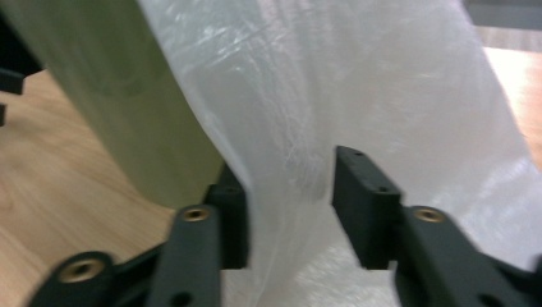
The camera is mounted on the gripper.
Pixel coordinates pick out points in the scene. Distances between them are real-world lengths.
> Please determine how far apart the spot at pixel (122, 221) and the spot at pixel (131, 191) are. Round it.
3 cm.
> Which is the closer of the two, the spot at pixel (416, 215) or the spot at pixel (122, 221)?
The spot at pixel (416, 215).
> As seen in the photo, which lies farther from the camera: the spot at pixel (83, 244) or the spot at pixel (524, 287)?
The spot at pixel (83, 244).
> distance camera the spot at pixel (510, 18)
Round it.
139 cm.
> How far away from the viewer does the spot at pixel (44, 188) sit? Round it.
24 cm.
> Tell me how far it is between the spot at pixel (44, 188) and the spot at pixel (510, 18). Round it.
194 cm.
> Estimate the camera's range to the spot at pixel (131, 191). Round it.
23 cm.
